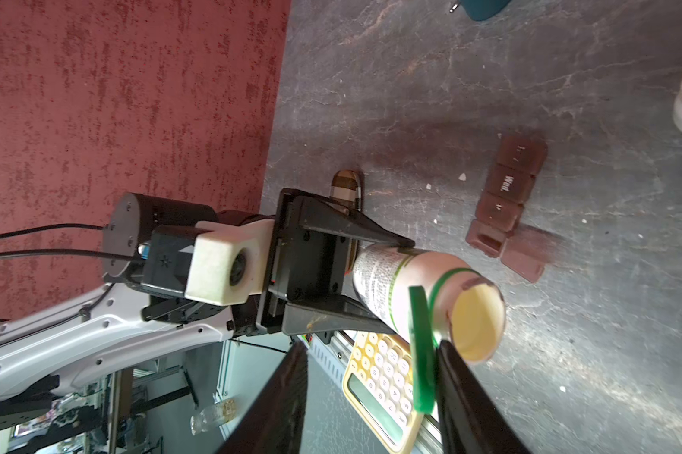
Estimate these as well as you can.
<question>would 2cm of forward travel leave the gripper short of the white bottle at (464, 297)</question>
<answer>Yep</answer>
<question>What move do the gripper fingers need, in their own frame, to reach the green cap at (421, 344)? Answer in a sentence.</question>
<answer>You'd move 1.9cm to the right, 0.6cm up and 0.1cm forward.</answer>
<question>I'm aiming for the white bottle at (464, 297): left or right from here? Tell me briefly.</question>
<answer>Going by the photo, right.</answer>
